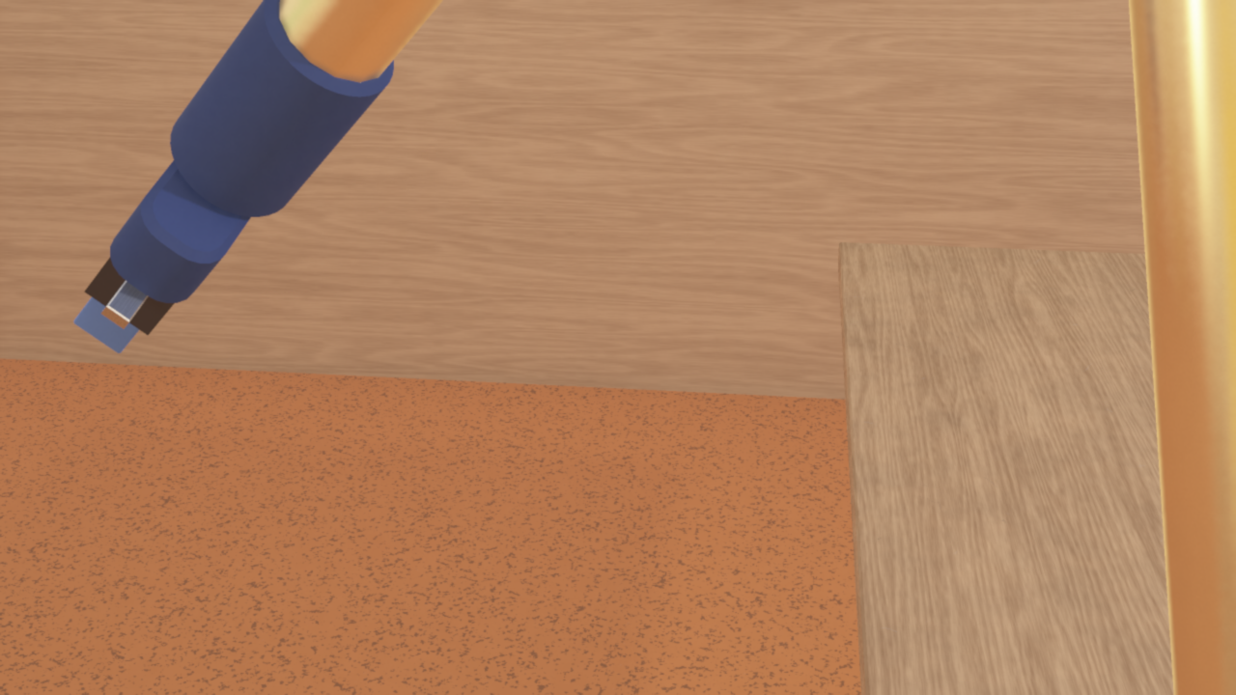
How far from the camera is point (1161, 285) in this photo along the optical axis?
42.6cm

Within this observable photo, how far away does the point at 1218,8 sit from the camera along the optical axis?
15.40 inches

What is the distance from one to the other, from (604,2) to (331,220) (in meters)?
0.804

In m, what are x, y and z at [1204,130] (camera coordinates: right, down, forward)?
(0.154, -0.057, 0.401)

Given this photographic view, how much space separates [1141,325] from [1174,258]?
1.060 meters

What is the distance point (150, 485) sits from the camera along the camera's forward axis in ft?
9.997

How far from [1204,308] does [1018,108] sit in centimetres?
292.0

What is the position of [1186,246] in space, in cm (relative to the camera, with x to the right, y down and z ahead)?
(15.4, -2.7, 41.5)

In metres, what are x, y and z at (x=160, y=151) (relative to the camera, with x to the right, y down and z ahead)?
(-1.039, -0.447, 3.465)

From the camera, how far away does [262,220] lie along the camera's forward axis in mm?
3496

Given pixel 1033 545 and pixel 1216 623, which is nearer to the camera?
pixel 1216 623

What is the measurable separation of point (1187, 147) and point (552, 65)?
2955 mm

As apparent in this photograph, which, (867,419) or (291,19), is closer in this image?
(291,19)

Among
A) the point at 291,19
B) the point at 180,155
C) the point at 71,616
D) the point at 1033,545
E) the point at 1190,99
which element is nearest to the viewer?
the point at 1190,99

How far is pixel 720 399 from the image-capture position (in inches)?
137.11

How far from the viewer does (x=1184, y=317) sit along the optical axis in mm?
421

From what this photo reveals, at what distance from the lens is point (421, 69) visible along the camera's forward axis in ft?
10.923

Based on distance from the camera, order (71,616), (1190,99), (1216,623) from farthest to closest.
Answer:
(71,616) → (1216,623) → (1190,99)

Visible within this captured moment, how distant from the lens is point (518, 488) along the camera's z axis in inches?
119.67

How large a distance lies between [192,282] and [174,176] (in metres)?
0.038

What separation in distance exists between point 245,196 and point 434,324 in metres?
3.012

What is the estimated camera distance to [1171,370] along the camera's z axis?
0.431m
